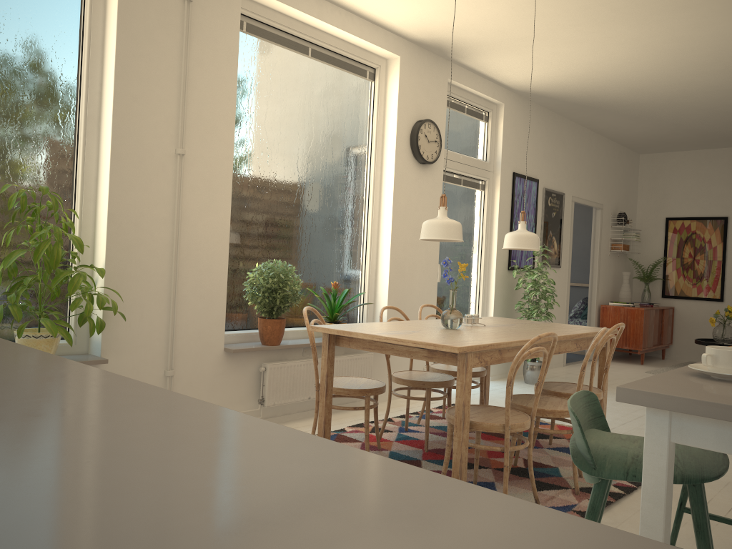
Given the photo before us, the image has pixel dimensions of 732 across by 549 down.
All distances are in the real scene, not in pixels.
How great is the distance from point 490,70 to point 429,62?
727mm

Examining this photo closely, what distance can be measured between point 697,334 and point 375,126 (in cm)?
605

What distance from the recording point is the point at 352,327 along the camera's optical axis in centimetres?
320

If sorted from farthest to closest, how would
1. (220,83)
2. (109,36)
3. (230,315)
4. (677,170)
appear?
(677,170) > (230,315) > (220,83) > (109,36)

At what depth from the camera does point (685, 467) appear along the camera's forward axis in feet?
4.77

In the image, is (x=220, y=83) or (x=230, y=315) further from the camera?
(x=230, y=315)

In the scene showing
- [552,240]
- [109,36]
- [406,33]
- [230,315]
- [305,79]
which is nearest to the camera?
[109,36]

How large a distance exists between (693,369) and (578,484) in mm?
1941

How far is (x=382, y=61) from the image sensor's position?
509 centimetres

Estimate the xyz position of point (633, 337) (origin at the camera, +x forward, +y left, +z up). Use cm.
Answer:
(794, -335, -85)

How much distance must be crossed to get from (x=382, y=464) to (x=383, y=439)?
357 cm

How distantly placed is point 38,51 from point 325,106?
2022 millimetres

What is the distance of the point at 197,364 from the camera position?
3.74 m

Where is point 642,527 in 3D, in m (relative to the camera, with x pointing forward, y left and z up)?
(1.25, -0.55, -0.51)

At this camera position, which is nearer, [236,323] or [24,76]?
[24,76]

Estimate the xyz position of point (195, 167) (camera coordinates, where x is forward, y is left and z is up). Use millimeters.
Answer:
(3677, 989, 593)

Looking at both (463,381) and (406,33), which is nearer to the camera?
(463,381)

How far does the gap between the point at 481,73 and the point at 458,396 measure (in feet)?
13.1

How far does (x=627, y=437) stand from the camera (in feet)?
5.54

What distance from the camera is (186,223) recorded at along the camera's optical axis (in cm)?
365

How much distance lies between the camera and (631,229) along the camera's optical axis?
8653 millimetres

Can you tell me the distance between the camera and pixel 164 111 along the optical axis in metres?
3.51

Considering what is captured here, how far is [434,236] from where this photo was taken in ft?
10.4
